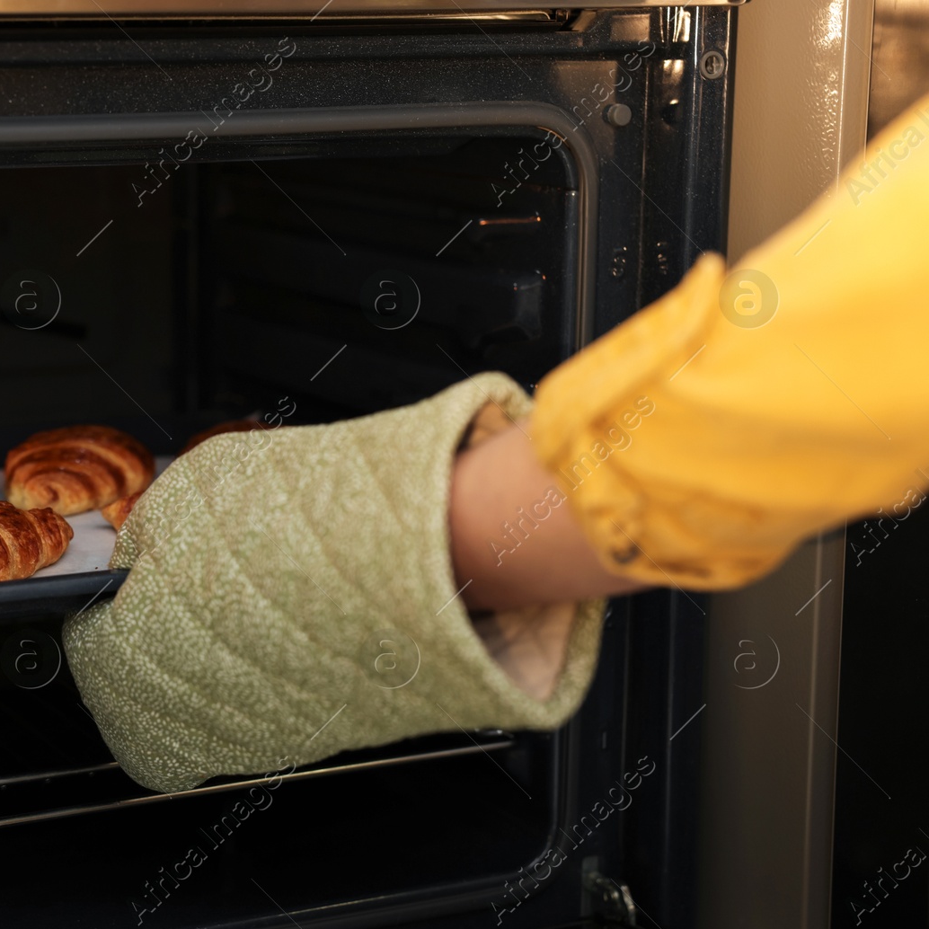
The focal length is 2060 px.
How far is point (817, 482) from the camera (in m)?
0.69
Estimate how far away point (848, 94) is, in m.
0.98
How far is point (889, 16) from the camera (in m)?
0.97
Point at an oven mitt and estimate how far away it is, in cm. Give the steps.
Pixel: (303, 603)
Endpoints: (78, 680), (600, 603)
Size in the image = sqrt((600 - 78)^2 + (680 - 603)^2) = 528 px
True size ≈ 21.9 cm
Distance = focal length * true size / size in the image = 2060 * 21.9 / 528 = 85.4 cm
